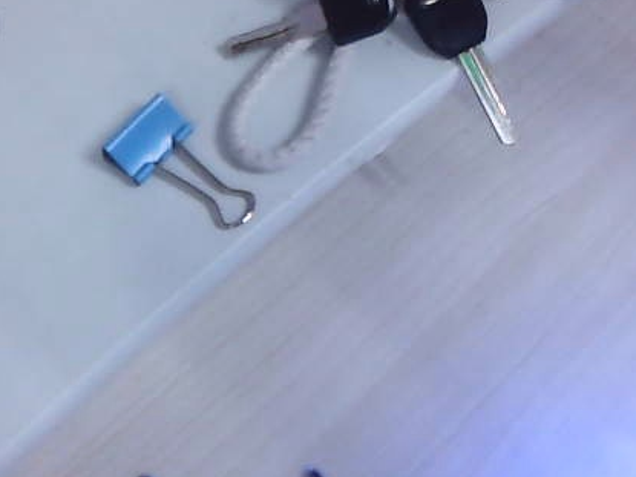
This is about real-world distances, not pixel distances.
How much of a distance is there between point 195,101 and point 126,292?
0.067m

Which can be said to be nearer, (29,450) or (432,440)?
(29,450)

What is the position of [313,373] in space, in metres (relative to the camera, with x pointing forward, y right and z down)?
(0.261, -0.002, 0.050)

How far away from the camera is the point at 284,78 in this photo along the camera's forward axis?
0.760 feet

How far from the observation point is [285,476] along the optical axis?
0.248 metres

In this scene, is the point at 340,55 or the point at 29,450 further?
the point at 340,55

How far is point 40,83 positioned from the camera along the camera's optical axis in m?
0.223

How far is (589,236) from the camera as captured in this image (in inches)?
11.53

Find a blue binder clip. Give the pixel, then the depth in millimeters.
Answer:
(146, 138), 212 millimeters

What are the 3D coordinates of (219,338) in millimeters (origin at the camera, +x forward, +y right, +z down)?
(261, -37, 37)

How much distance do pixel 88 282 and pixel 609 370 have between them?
0.197m

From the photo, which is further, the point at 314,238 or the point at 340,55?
the point at 314,238

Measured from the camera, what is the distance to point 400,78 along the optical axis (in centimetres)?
23.7

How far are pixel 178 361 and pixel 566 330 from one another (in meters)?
0.151

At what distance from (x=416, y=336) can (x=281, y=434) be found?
0.207ft

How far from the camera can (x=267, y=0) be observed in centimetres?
24.1

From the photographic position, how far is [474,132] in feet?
0.996

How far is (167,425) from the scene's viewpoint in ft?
0.816
